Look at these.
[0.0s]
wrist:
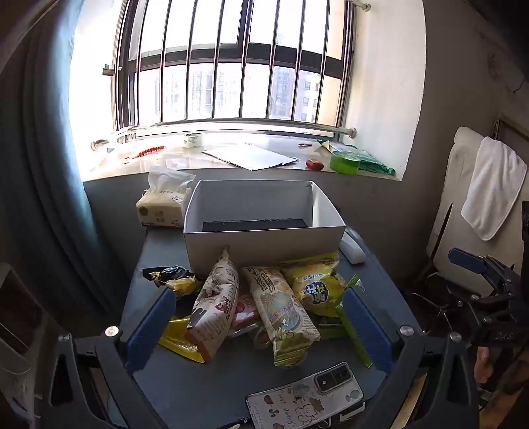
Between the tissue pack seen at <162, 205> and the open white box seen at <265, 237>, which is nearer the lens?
open white box
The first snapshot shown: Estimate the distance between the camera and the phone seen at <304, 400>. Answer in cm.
20.0
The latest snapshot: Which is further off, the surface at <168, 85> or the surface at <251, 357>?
surface at <168, 85>
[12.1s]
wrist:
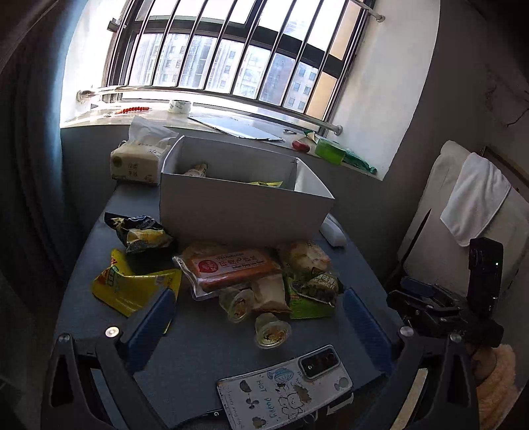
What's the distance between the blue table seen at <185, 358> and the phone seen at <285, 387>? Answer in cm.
11.6
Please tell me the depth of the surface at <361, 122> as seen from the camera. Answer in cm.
82.3
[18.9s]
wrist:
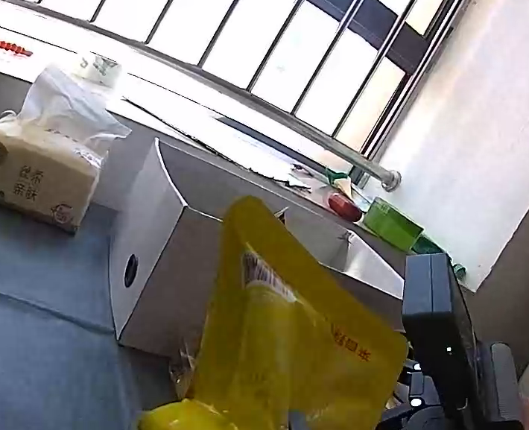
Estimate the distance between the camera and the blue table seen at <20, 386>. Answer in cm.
23.0
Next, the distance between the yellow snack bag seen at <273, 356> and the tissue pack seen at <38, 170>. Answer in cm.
39.3
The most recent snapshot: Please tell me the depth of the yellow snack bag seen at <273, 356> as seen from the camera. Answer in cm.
10.6
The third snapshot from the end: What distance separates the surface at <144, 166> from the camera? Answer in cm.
54.4
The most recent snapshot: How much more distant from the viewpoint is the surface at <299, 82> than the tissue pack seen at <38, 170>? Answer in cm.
66.4
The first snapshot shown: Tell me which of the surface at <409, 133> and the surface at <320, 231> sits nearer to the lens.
surface at <320, 231>
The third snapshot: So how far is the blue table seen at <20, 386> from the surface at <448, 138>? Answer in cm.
114.8
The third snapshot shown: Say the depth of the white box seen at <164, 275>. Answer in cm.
31.8
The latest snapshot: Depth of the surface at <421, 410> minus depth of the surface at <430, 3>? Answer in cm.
-93.2
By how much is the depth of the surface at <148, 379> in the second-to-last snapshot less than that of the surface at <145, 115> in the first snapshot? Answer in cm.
62.2
